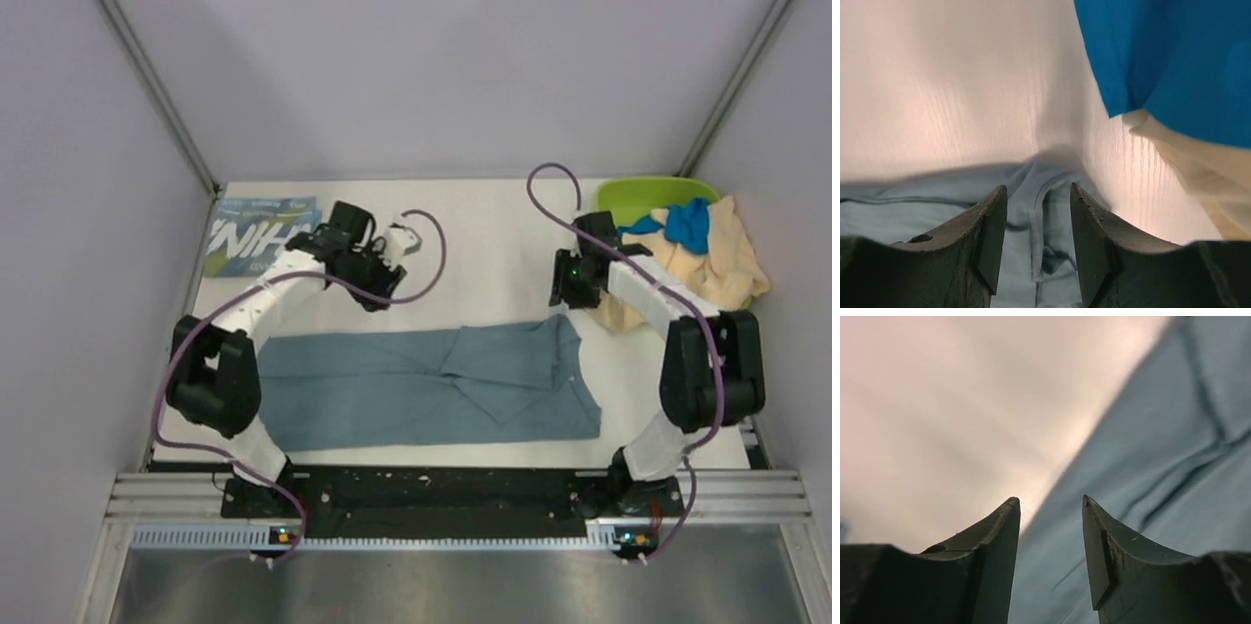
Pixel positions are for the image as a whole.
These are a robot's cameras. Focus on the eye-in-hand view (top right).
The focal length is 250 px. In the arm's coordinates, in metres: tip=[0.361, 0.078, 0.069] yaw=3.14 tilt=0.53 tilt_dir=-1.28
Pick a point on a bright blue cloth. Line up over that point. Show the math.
Bright blue cloth: at (1174, 58)
Spot straight below the gripper: (1051, 158)
Gap right in the image ≈ 0.060 m
Gap up in the image ≈ 0.074 m
Image right, in the arm's axes = (cos(yaw), sin(yaw)) = (cos(3.14), sin(3.14)) = (-1.000, 0.002)
Image up, in the arm's axes = (-sin(yaw), cos(yaw)) = (-0.002, -1.000)
Move = gap right * image right + gap up * image up = 0.060 * (-1.000, 0.002) + 0.074 * (-0.002, -1.000) = (-0.060, -0.074) m
Target = tip + move = (0.361, 0.078) + (-0.060, -0.074) = (0.301, 0.004) m
Distance to move = sqrt((-0.060)^2 + (-0.074)^2) = 0.095 m
Lined up already (within 0.02 m)? 0.095 >= 0.02, so no
